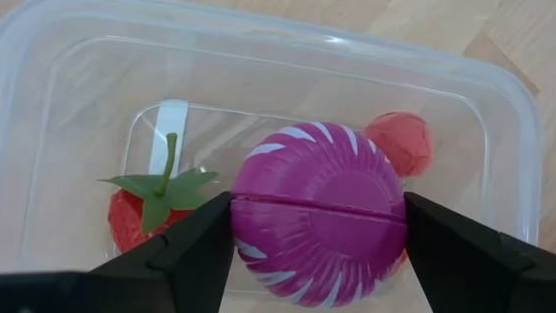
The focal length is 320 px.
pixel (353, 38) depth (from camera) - 16 centimeters
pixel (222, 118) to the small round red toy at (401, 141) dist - 8 centimeters
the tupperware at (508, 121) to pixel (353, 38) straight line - 10 centimeters
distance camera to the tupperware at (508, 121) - 17 centimeters
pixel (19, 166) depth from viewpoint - 14 centimeters
